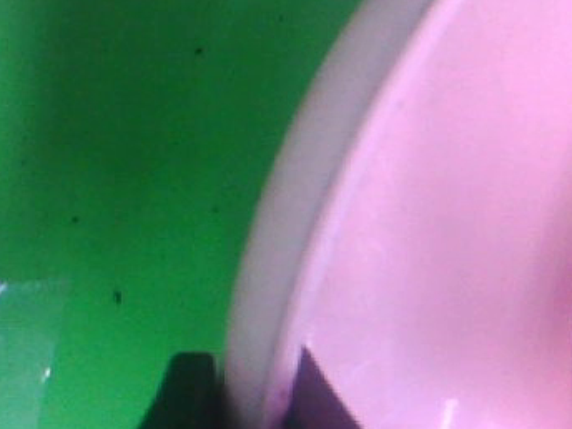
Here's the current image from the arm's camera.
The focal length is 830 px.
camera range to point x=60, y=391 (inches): 7.0
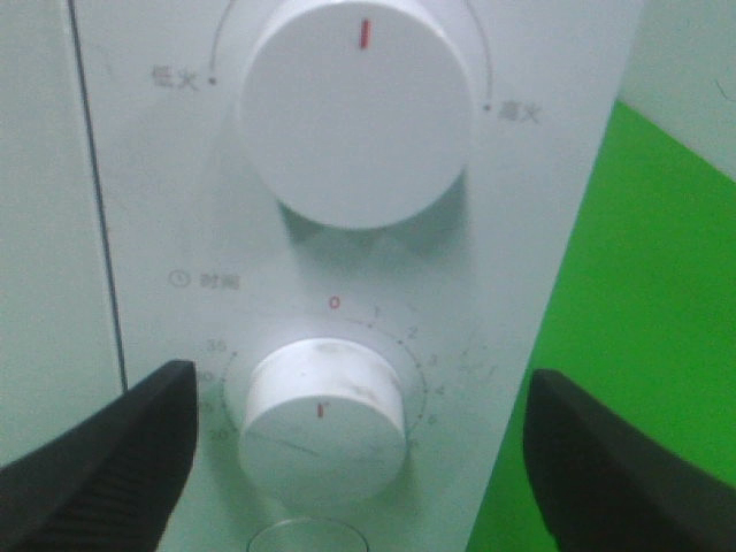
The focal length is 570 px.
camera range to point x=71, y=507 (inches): 2.6
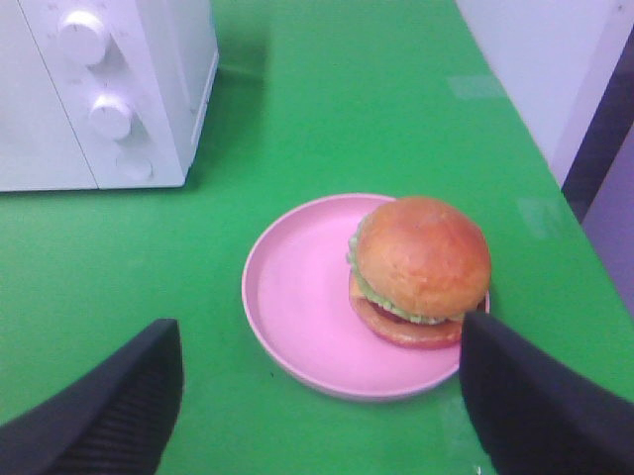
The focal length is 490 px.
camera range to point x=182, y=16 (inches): 20.3
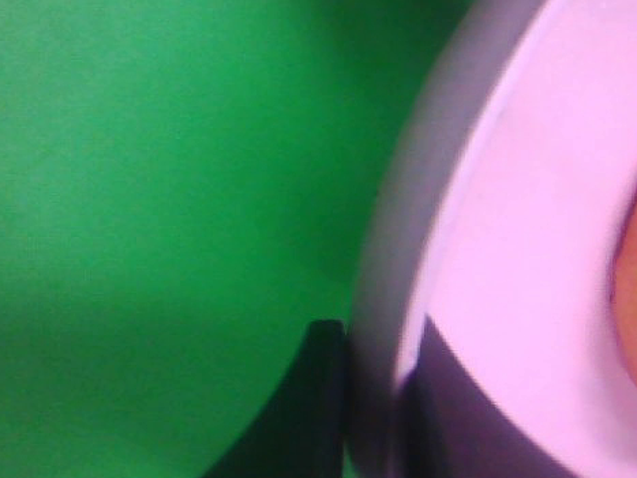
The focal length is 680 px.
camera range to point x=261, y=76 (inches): 8.3
